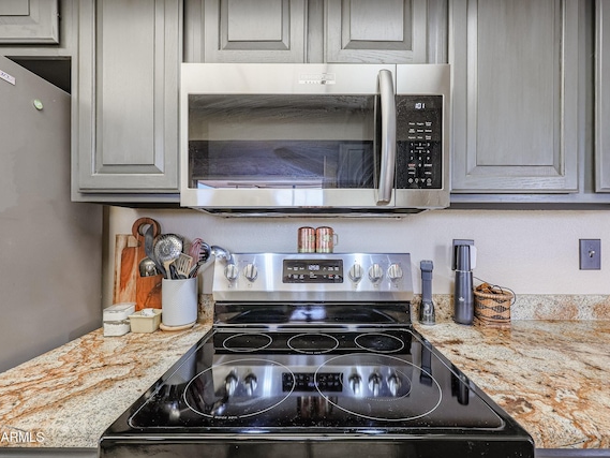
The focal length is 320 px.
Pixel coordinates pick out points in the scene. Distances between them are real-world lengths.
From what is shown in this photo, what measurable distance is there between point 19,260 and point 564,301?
185cm

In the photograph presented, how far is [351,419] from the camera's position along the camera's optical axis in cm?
59

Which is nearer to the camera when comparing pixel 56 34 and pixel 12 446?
pixel 12 446

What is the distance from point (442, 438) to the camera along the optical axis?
541 millimetres

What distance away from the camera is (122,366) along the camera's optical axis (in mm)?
826

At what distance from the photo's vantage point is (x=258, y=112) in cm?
91

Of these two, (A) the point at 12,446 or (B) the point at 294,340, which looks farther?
(B) the point at 294,340

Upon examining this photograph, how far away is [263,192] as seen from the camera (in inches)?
35.7

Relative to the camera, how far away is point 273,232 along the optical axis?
1270mm

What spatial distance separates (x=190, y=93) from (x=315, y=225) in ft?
2.10

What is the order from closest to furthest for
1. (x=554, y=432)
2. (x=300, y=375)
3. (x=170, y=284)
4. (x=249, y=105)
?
(x=554, y=432) → (x=300, y=375) → (x=249, y=105) → (x=170, y=284)

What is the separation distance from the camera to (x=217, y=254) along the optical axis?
1163mm

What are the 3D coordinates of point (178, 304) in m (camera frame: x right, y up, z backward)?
(-0.44, -0.26, -1.10)

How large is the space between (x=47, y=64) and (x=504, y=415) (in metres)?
1.54

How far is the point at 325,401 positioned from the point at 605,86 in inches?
46.7

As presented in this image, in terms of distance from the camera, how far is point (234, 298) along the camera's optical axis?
1.15 m

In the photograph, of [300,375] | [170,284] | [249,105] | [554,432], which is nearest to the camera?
[554,432]

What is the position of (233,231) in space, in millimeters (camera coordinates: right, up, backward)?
(-288, -9, -1271)

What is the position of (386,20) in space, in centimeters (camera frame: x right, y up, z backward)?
(25, 63, -95)

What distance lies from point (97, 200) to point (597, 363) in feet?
4.89

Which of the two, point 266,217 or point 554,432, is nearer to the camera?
point 554,432

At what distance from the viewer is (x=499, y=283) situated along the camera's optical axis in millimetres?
1253

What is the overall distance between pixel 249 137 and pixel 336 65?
321 mm
